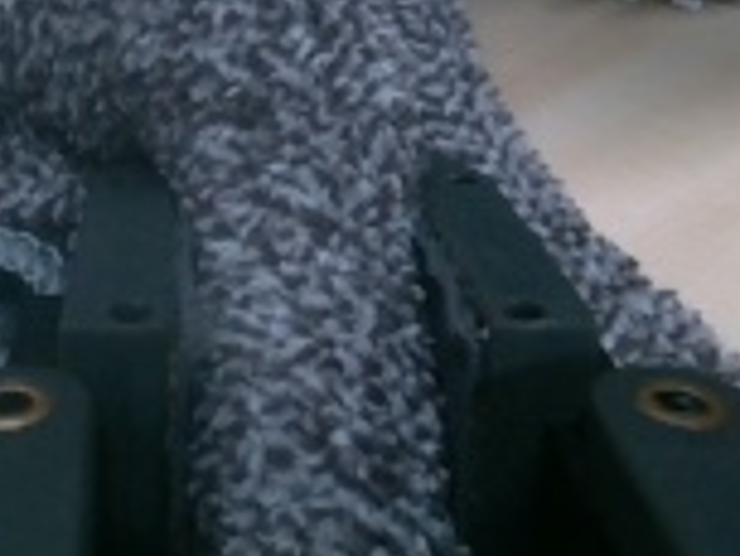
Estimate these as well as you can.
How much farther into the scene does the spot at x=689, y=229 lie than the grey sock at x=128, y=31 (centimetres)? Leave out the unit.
6.2
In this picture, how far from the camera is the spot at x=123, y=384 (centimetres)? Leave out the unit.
6.7
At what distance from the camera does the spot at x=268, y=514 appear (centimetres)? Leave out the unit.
6.7
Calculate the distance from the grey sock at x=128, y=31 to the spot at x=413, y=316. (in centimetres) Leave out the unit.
3.0
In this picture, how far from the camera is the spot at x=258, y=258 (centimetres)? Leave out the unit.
7.5
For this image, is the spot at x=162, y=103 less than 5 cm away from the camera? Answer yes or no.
No
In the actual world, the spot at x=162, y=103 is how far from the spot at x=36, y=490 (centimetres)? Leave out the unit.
3.2
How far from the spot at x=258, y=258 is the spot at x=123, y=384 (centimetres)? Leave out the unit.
1.4
